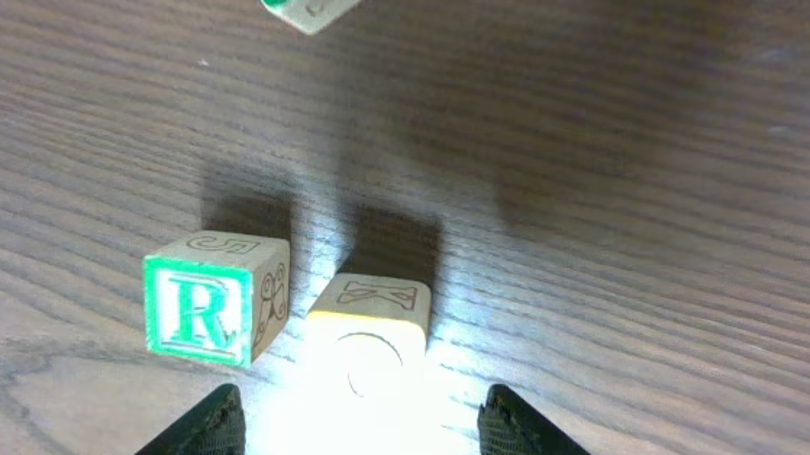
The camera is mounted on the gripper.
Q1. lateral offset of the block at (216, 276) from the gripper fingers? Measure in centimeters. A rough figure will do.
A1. Measured sideways from the fingers, the position of the block at (216, 276) is 3 centimeters to the left.

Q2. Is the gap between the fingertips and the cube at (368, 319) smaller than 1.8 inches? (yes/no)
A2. yes

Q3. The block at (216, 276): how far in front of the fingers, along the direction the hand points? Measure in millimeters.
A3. The forward offset of the block at (216, 276) from the gripper's fingertips along the gripper's axis is 32 millimeters.

